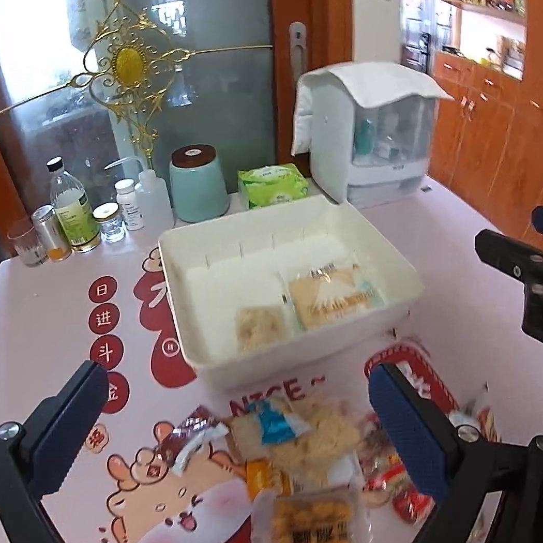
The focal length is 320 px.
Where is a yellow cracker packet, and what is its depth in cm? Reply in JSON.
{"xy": [332, 297], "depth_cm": 41.9}
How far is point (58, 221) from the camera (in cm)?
54.0
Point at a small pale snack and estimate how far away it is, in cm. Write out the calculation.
Pixel: (260, 328)
Opposite edges: (236, 331), (285, 324)
Apparent size = √((285 − 236)² + (331 − 324)²) = 49 px
Actual size ≈ 6.6 cm
Distance = focal length × actual size ÷ apparent size = 320 × 6.6 ÷ 49 = 43.1 cm
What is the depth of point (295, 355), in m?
0.35
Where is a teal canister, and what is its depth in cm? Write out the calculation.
Pixel: (198, 183)
Opposite edges: (169, 189), (223, 177)
Apparent size = √((223 − 169)² + (189 − 177)²) = 55 px
Actual size ≈ 10.5 cm
Distance = focal length × actual size ÷ apparent size = 320 × 10.5 ÷ 55 = 61.1 cm
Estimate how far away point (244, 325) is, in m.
0.42
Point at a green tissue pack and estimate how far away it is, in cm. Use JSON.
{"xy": [273, 185], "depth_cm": 59.5}
